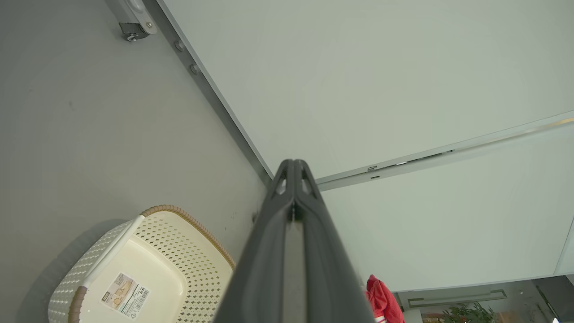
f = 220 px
40 inches — is the clothing located at (382, 301) closer than that to the camera?
A) Yes B) No
Answer: A
how much further is the point at (313, 23) than the basket located at (134, 273) from the cam
A) 12.0 inches B) 6.8 inches
Answer: B
What's the distance between the clothing located at (382, 301) and the basket located at (134, 273)?
A) 39.2 inches B) 23.3 inches
Answer: B
